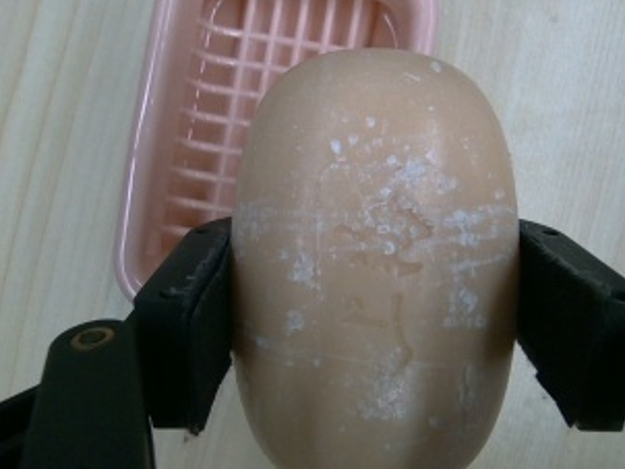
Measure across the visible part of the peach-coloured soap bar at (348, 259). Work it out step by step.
Physical size: about 5.1 cm
Opposite edges: (234, 259), (516, 259)
Size in pixels = 516 - 234 = 282 px
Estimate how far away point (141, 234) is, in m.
0.140
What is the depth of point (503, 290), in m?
0.081
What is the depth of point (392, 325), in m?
0.074
